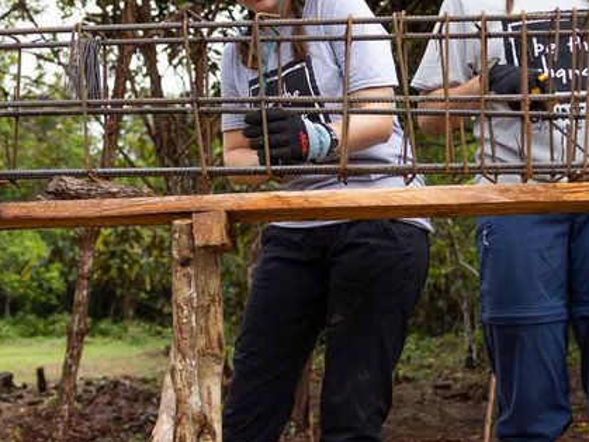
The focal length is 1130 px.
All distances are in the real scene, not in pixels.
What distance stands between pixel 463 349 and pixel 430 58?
9716 mm

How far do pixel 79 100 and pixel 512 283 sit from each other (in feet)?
3.78

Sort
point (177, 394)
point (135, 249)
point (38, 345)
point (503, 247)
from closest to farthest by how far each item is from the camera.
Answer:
point (177, 394) < point (503, 247) < point (135, 249) < point (38, 345)

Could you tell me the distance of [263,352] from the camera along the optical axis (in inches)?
117

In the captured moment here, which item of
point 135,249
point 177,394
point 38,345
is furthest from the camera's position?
point 38,345

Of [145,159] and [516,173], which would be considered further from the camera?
[145,159]

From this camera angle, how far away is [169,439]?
6.03 meters

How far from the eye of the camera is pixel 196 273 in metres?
2.43

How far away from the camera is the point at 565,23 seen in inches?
113

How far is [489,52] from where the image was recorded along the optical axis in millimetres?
2939

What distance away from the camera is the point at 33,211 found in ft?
8.14

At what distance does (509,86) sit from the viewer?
2601mm

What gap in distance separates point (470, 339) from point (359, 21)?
7.35 meters

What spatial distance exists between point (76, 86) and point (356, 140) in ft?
2.21

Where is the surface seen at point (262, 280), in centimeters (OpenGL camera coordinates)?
(-9, -16, -300)

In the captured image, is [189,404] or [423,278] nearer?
[189,404]

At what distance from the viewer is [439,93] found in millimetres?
2700

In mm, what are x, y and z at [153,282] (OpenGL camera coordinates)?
(-1170, -509, -9329)

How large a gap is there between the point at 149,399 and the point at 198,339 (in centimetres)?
735

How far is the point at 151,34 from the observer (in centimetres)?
655

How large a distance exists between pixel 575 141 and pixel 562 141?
0.58ft

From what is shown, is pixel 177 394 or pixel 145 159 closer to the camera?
pixel 177 394

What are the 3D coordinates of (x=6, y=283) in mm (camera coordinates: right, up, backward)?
(-6157, -1337, -23819)
